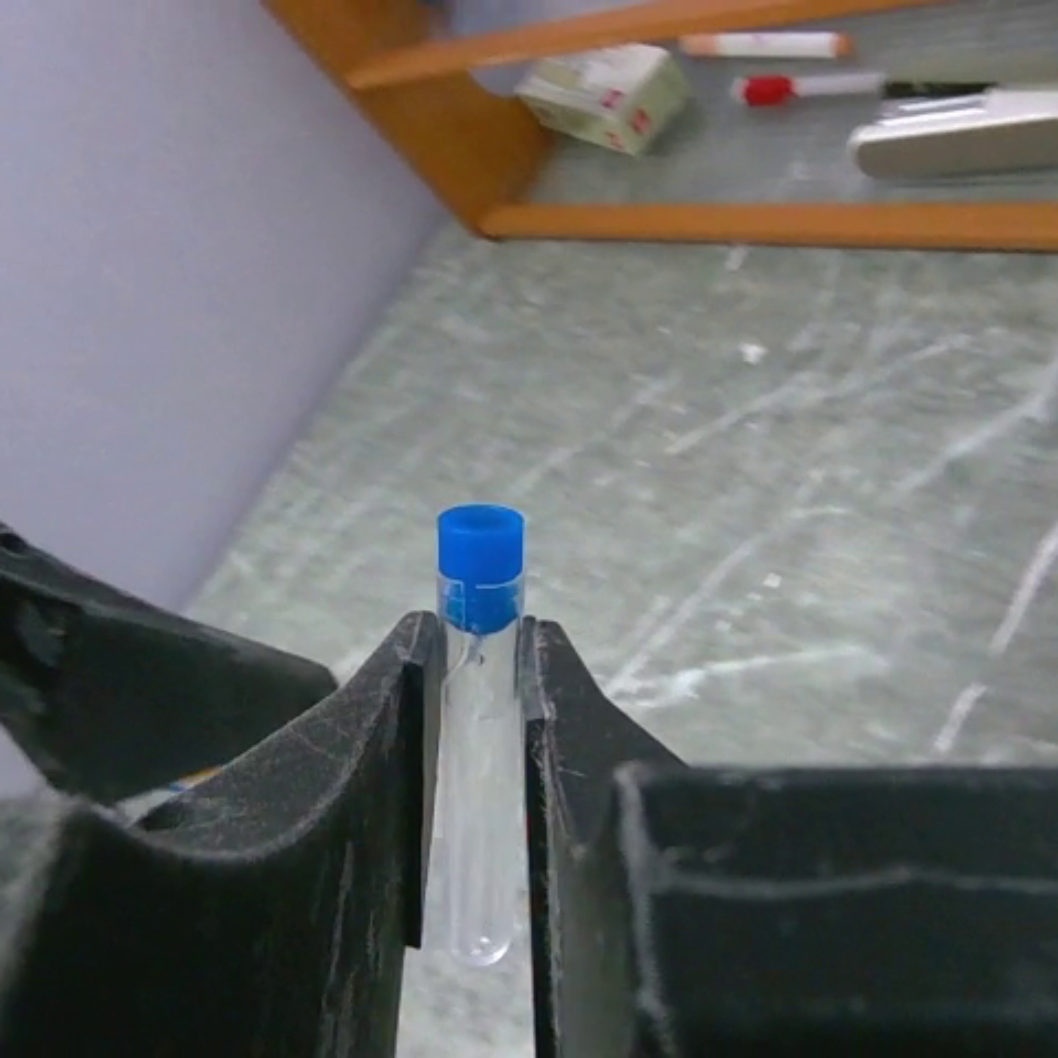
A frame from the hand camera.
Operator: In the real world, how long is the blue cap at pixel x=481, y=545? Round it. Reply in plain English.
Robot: Looks like 2 cm.
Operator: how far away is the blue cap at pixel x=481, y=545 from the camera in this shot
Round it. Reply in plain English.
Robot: 14 cm from the camera.
